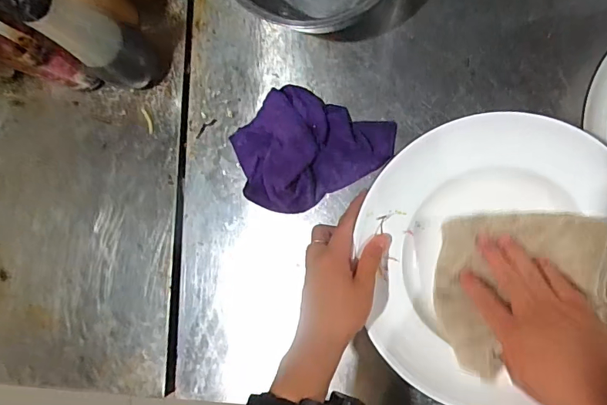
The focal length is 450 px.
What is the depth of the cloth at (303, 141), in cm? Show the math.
Edges: (229, 140), (395, 140)
Actual size ≈ 21.6 cm
Apparent size = 395 − 229 = 166 px
Distance from the camera = focal length × actual size / apparent size = 450 × 21.6 / 166 = 58.6 cm
